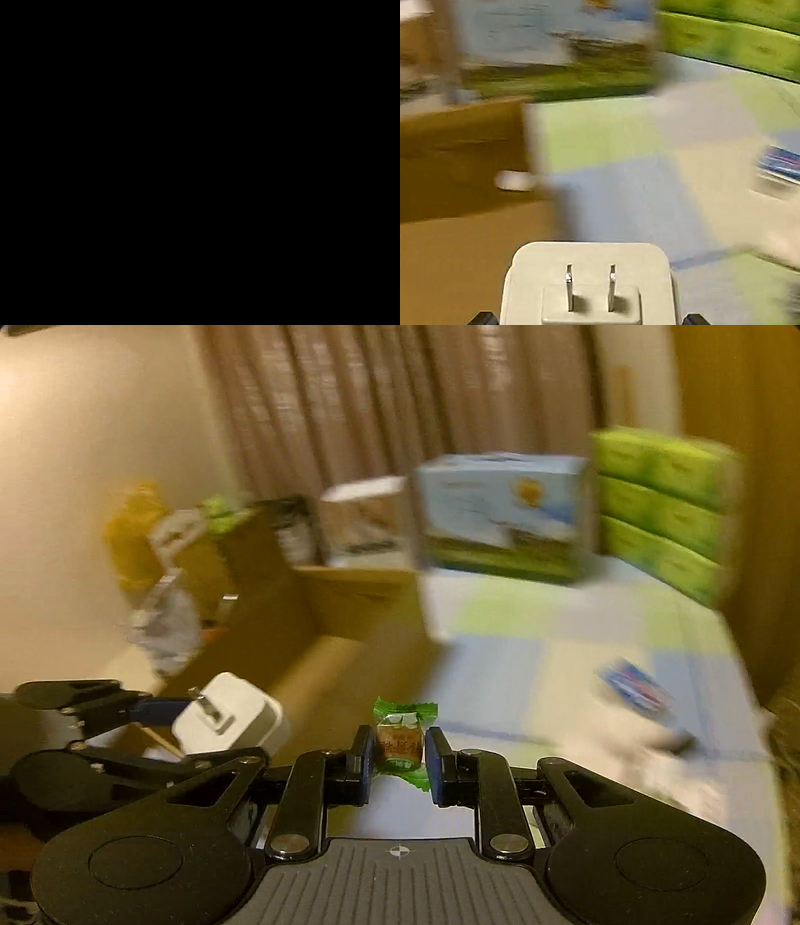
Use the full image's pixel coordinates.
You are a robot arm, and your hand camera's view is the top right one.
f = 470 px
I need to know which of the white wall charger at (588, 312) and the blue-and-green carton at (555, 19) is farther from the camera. The blue-and-green carton is deeper.
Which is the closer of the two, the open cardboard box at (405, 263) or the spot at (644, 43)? The open cardboard box at (405, 263) sits closer.
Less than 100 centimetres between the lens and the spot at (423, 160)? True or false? True
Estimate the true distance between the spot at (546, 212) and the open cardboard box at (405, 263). Roughly 15.8 centimetres in a straight line.
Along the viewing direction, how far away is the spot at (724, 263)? The camera is 41.9 centimetres from the spot at (724, 263).
